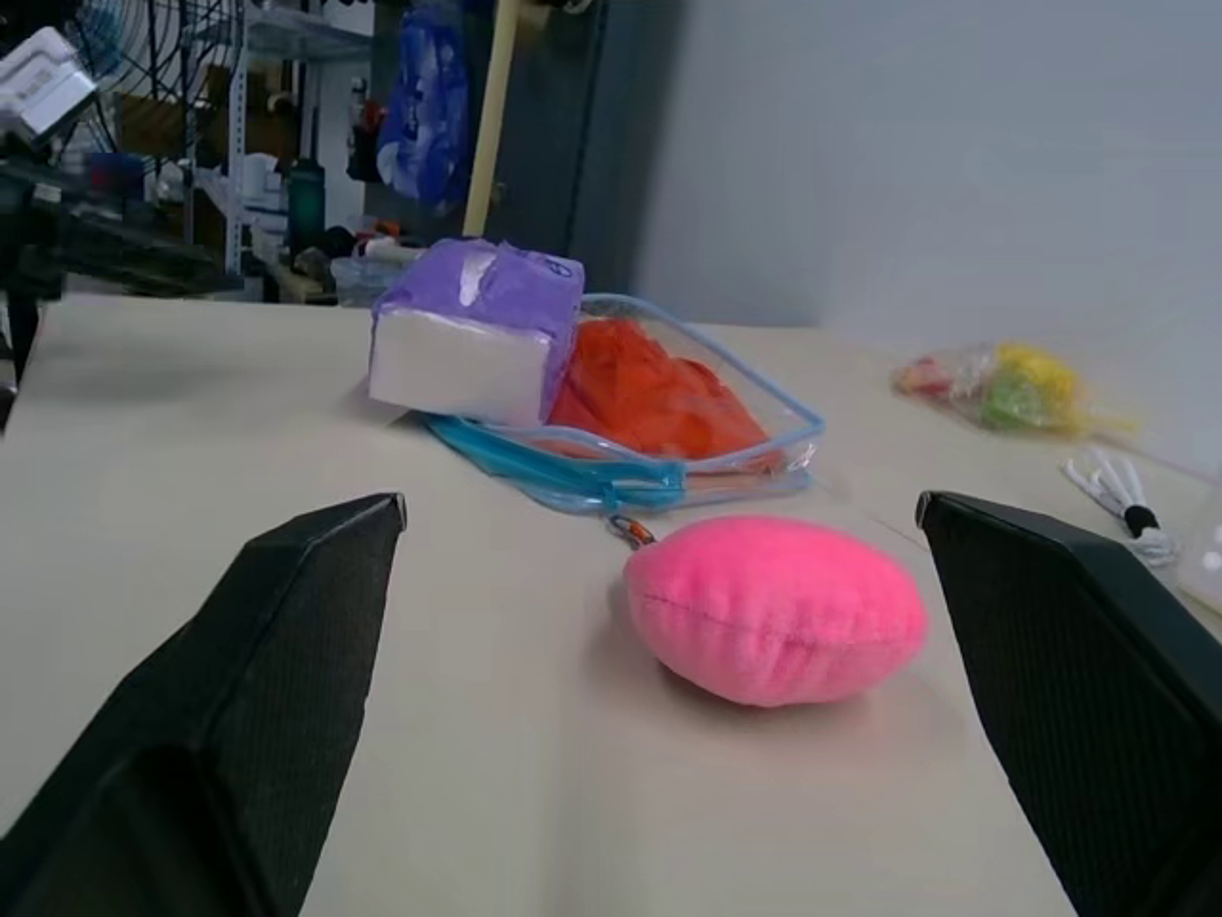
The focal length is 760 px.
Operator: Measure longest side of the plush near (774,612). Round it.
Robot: 9 centimeters
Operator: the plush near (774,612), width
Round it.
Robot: 6 centimeters
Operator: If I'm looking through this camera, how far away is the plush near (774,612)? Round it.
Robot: 22 centimeters
